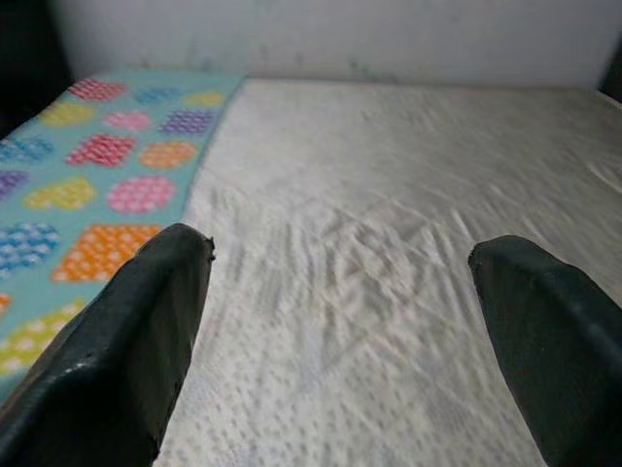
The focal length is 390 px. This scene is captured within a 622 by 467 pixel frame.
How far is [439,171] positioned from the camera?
2.920 ft

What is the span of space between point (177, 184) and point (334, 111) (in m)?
0.537

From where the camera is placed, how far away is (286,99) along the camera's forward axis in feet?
3.940

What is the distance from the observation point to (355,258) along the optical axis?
0.656m

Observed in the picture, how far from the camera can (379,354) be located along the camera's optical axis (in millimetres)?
511

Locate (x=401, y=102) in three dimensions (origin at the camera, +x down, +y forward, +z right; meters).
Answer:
(-0.392, 1.215, 0.279)

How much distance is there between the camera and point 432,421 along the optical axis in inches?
17.49

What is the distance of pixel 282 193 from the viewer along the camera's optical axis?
31.65 inches

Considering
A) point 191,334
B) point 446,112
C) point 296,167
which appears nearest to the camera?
point 191,334

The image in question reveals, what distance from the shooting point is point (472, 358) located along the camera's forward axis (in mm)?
509

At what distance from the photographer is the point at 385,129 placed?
3.462 ft

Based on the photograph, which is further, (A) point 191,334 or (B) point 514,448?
(B) point 514,448

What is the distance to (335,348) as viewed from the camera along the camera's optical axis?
20.35 inches

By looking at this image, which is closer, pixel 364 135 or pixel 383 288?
pixel 383 288

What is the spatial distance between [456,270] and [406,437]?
0.291 metres

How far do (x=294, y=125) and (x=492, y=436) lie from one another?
2.732ft

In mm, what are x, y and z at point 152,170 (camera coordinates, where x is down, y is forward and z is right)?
(-129, 857, -343)

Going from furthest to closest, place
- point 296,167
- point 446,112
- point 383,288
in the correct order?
point 446,112 > point 296,167 > point 383,288

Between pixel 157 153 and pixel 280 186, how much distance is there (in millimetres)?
315

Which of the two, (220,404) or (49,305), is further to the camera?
(49,305)

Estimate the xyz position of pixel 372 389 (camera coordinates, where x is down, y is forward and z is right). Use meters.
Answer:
(0.190, 0.473, 0.074)

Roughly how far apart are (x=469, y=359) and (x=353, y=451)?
19.6 centimetres

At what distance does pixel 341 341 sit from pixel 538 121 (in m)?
0.985
